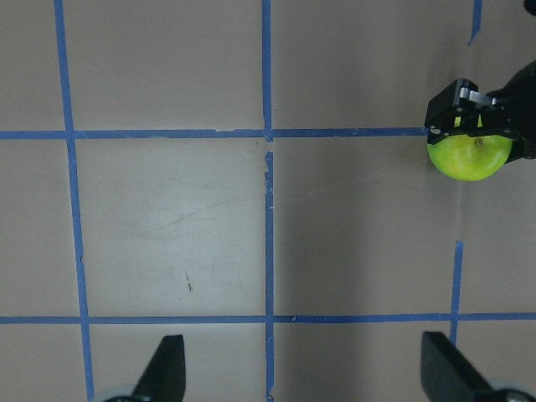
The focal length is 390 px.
Vertical misalignment, gripper frame, to the apple: how much and which way? Roughly is fine. Tell me briefly. Go 3 in up.
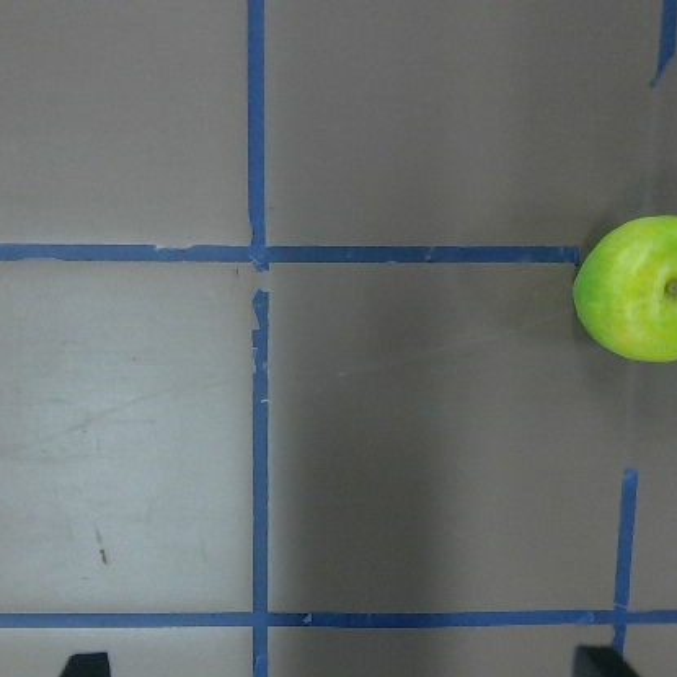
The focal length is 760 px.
Vertical misalignment, gripper frame, to the apple: how much and which way? Roughly is fine. Tell me briefly. Go 3 in up.
